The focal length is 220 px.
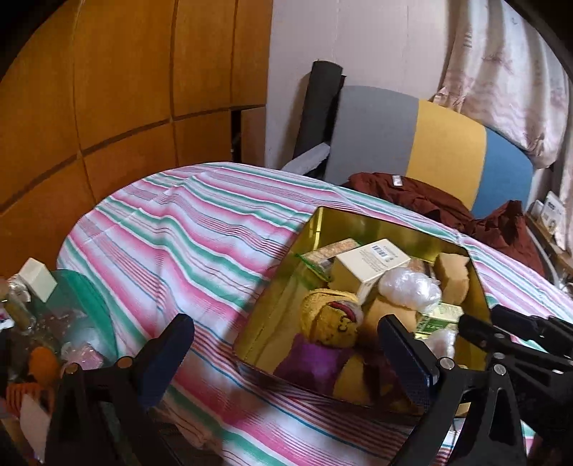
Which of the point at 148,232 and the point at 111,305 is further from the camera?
the point at 148,232

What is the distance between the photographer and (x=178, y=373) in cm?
17.9

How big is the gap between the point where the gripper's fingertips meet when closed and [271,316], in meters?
0.123

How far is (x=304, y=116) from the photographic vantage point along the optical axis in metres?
1.021

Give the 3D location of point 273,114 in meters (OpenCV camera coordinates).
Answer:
(-0.071, -0.885, 1.228)

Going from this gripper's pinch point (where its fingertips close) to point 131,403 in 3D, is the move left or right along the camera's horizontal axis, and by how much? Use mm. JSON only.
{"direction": "left", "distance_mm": 47}

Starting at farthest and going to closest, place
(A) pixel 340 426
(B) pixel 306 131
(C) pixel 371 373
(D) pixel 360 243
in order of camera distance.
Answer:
(B) pixel 306 131 > (D) pixel 360 243 > (C) pixel 371 373 > (A) pixel 340 426

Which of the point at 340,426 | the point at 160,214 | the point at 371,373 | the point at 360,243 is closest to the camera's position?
the point at 340,426

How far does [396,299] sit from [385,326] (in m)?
0.134

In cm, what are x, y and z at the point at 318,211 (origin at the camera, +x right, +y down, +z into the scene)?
(5.4, -6.3, 34.8)

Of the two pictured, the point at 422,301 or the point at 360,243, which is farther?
the point at 360,243

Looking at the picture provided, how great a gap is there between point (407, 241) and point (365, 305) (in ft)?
0.524

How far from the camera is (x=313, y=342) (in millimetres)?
188

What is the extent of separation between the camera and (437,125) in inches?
27.35

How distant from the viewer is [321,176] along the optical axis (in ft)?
3.482

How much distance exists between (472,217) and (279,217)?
0.924 m

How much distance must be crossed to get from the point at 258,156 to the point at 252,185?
3.068 ft

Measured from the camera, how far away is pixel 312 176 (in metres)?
1.094

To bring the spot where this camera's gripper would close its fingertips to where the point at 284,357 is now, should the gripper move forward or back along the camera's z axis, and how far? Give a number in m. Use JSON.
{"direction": "forward", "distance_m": 0.076}

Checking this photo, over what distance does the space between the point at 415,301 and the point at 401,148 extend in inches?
34.88

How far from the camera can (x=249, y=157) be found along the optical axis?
122.5cm

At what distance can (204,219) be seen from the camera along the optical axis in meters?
0.403

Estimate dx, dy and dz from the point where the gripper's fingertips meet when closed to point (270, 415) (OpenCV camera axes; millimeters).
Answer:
(-12, 113, 26)

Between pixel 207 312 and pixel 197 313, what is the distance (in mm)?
13

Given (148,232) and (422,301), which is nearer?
(422,301)

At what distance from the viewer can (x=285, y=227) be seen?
38.8cm

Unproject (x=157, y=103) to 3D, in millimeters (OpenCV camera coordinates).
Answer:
(-447, -519, 546)
